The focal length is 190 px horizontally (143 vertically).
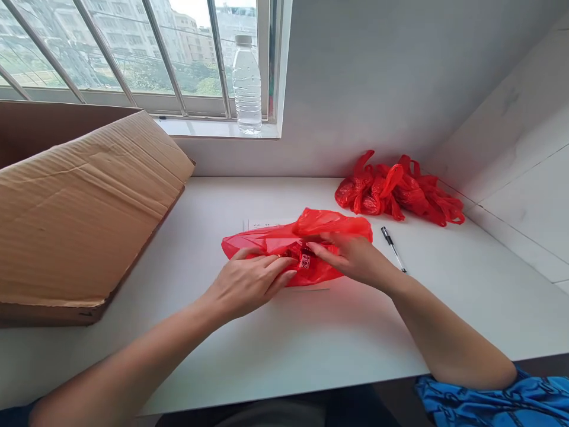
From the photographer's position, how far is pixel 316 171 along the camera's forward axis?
61.2 centimetres

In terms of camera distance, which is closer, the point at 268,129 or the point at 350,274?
the point at 350,274

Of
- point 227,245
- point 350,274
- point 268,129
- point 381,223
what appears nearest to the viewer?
point 350,274

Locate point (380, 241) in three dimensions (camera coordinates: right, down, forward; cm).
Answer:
(22.3, 8.6, 43.5)

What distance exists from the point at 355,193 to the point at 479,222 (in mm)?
355

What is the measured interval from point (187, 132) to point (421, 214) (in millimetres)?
768

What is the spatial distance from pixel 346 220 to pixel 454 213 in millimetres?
417

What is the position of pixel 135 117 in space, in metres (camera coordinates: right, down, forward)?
(-0.255, -0.217, 0.319)

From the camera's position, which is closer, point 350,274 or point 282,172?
point 350,274

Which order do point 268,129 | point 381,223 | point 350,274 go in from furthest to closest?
point 268,129 → point 381,223 → point 350,274

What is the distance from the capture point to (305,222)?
224 mm

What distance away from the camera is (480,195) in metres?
0.514

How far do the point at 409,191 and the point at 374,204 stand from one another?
0.361 feet

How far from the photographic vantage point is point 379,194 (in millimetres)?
493

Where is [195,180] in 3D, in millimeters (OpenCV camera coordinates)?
(-261, -128, 549)

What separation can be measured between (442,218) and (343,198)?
264 mm

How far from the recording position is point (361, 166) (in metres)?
0.571

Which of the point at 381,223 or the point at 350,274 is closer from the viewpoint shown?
the point at 350,274

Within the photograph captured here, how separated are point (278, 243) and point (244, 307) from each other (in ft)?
0.591

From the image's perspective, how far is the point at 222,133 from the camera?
61.8cm

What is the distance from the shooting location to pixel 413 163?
0.572 meters

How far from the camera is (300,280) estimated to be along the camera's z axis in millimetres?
268

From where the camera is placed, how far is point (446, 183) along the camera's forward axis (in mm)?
587
